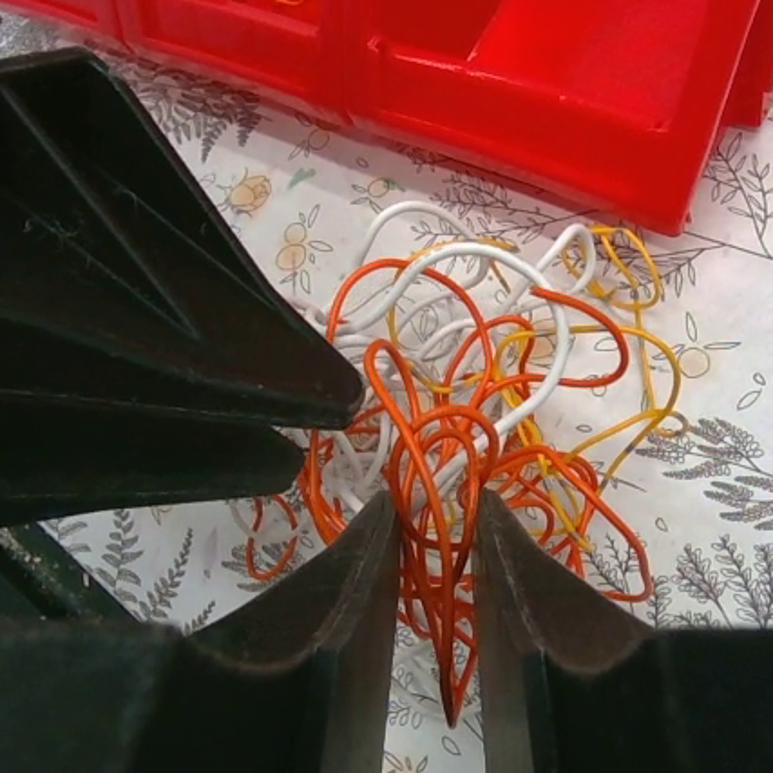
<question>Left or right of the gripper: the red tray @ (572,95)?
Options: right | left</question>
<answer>right</answer>
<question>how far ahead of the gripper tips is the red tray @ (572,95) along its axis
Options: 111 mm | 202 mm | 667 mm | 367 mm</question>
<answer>111 mm</answer>
